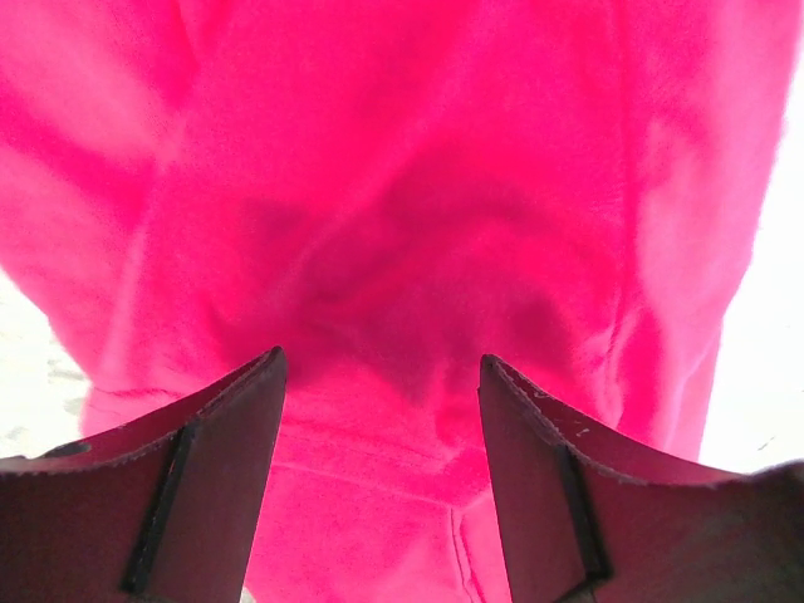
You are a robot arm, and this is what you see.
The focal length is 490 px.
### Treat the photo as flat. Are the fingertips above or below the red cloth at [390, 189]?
Below.

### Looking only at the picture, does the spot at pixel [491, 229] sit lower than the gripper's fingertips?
No.

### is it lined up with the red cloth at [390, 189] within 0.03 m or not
No.

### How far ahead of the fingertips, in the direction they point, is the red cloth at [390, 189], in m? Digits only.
0.029

